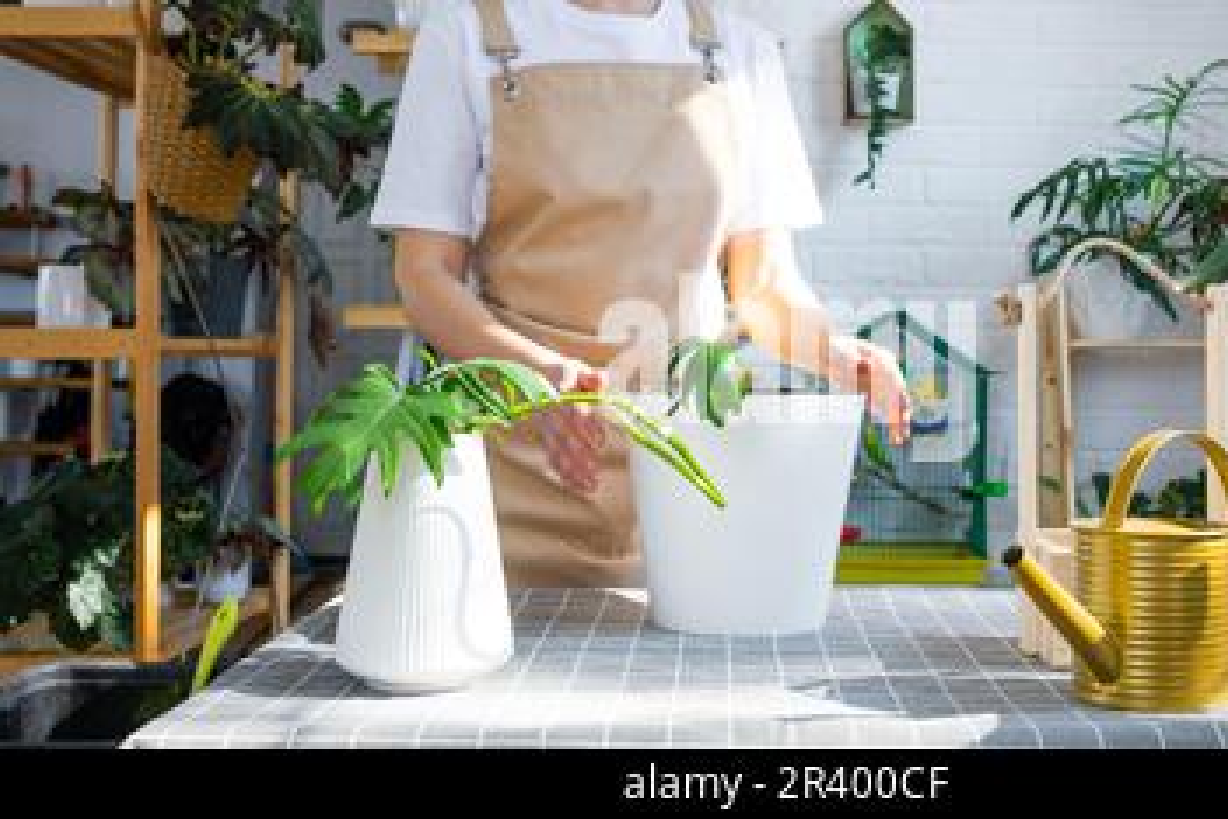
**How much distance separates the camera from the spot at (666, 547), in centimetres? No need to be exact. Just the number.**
244

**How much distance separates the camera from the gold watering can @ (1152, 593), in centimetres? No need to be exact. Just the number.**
212

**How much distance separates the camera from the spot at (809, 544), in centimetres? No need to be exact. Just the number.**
243

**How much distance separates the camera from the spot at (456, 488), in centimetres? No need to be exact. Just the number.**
219

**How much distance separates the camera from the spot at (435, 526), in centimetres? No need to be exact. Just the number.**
217

